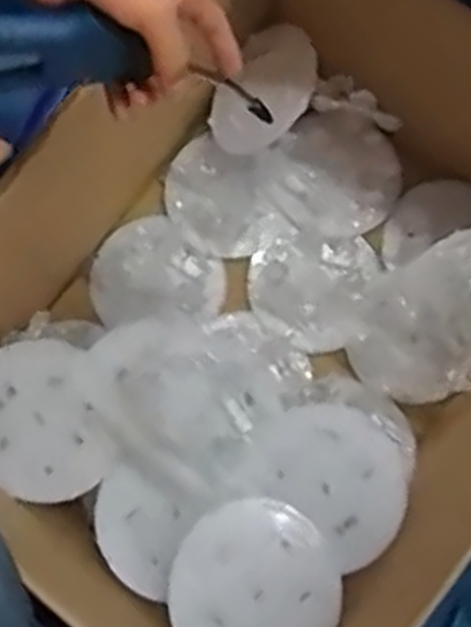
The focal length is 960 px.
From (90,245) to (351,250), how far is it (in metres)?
0.26

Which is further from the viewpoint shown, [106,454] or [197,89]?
[197,89]

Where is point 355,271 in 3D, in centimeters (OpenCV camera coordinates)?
(11.7, -4.2, 94.2)

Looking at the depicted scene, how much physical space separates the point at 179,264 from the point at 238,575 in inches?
12.64

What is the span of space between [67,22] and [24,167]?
0.26 m

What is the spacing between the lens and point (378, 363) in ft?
3.08

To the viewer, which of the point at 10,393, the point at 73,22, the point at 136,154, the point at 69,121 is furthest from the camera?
the point at 136,154

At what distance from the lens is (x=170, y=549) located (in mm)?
802

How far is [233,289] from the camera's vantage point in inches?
38.00

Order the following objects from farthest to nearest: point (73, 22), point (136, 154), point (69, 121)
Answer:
point (136, 154)
point (69, 121)
point (73, 22)

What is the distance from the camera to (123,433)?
2.691 ft

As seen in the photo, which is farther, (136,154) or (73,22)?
(136,154)

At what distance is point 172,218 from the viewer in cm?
96.9

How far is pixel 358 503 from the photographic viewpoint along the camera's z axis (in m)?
0.82

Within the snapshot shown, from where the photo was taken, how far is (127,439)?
82.3 centimetres

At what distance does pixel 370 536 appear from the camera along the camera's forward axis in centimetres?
80.4

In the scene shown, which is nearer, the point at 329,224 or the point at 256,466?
the point at 256,466

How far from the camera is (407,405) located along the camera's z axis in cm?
98.3

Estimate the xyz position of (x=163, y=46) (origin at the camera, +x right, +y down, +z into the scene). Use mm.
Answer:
(-35, -129, 456)

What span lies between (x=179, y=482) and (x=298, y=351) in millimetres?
204

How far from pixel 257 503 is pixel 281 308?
0.23 m

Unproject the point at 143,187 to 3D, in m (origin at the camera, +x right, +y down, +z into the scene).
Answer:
(-0.092, -0.126, 0.960)

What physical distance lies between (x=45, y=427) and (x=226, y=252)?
0.27m
